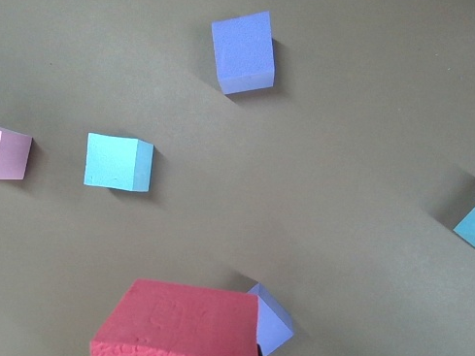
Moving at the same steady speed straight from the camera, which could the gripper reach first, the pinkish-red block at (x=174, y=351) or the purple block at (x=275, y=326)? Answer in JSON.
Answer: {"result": "the pinkish-red block"}
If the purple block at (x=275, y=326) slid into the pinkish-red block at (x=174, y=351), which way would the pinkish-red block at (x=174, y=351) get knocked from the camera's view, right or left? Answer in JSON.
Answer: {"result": "left"}
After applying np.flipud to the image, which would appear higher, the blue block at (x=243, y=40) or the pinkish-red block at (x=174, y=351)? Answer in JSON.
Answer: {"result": "the pinkish-red block"}
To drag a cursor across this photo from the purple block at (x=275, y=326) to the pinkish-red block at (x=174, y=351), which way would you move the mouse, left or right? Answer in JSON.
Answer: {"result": "left"}
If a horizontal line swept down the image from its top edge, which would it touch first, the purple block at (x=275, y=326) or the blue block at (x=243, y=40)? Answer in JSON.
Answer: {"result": "the blue block"}
